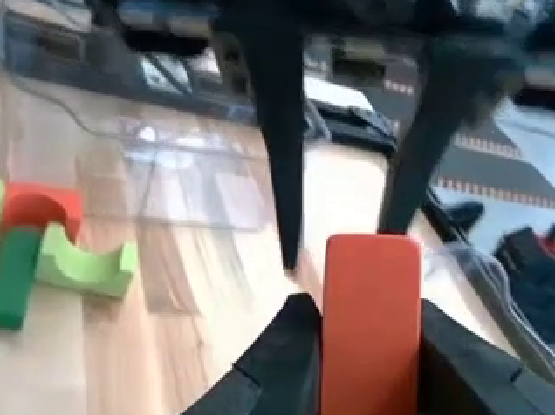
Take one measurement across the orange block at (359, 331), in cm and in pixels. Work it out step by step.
Real size ≈ 1.5 cm
Edges: (323, 331), (419, 333)
Size in pixels = sqrt((419 - 323)^2 + (333 - 331)^2) = 96 px
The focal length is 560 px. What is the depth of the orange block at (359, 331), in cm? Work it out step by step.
Distance = focal length * real size / size in pixels = 560 * 1.5 / 96 = 8.8 cm
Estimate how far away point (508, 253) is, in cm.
205.5
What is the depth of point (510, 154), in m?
3.90
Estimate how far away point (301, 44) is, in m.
0.17
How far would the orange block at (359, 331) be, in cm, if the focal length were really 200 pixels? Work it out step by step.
Distance = focal length * real size / size in pixels = 200 * 1.5 / 96 = 3.1 cm
